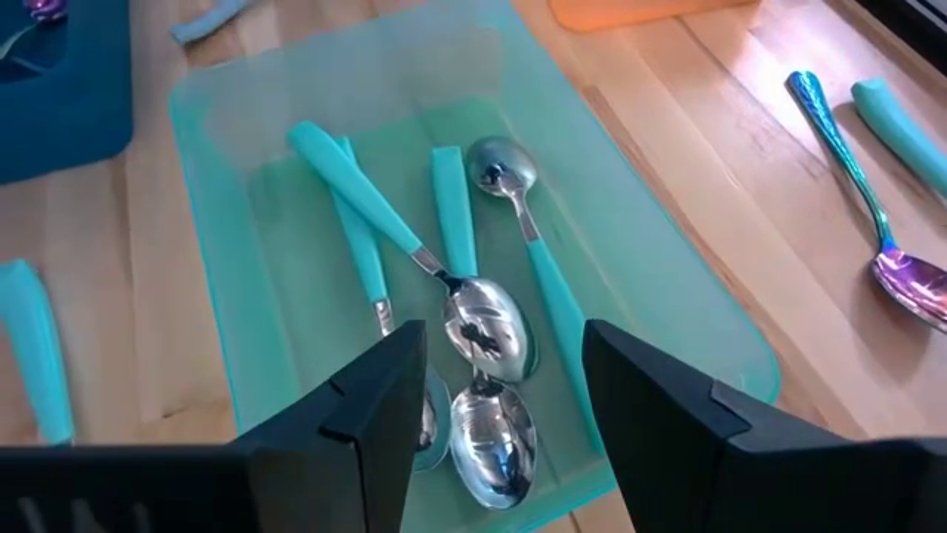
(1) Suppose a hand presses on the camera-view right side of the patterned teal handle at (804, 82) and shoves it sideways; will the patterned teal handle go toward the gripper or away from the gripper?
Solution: toward the gripper
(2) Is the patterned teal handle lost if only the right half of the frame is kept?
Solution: no
